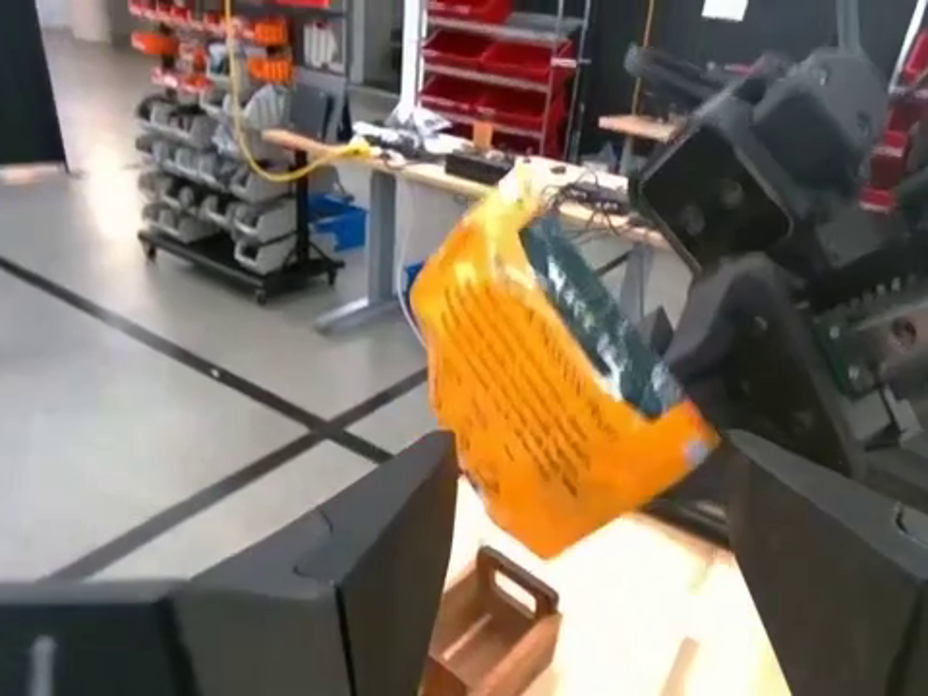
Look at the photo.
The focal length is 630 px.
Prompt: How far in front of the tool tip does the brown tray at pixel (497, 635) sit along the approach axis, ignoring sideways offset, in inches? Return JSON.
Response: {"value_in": 10.2}

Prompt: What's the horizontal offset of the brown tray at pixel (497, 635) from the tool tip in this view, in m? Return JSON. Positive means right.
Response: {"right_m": -0.038}

